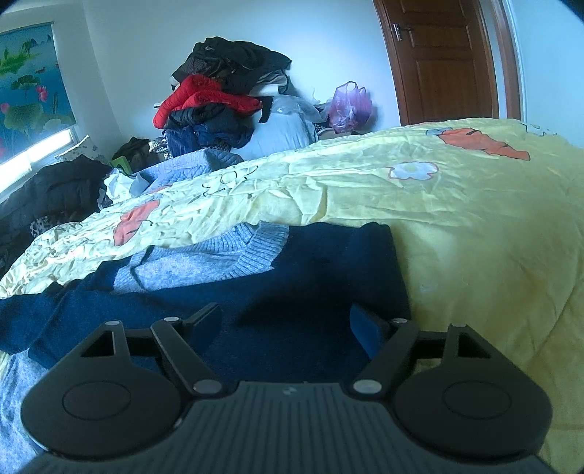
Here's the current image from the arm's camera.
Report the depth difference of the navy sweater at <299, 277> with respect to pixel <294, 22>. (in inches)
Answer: -53.3 inches
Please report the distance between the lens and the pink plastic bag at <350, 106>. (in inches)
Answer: 62.5 inches
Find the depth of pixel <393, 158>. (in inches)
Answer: 13.1 inches
